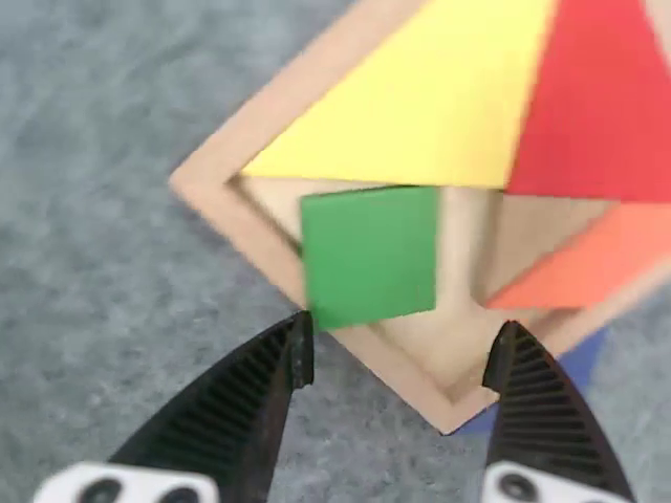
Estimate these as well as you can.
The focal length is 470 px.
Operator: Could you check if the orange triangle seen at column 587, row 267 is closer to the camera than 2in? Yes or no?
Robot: No
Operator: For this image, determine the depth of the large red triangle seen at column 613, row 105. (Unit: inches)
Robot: Roughly 4.8in
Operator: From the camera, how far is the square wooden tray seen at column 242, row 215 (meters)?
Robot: Roughly 0.124m
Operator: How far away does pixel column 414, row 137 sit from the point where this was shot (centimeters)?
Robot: Roughly 11.9cm
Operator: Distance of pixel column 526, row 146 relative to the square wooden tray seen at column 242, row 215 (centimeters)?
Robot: Roughly 7.7cm
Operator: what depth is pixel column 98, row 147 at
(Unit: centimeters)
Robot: Roughly 11.4cm
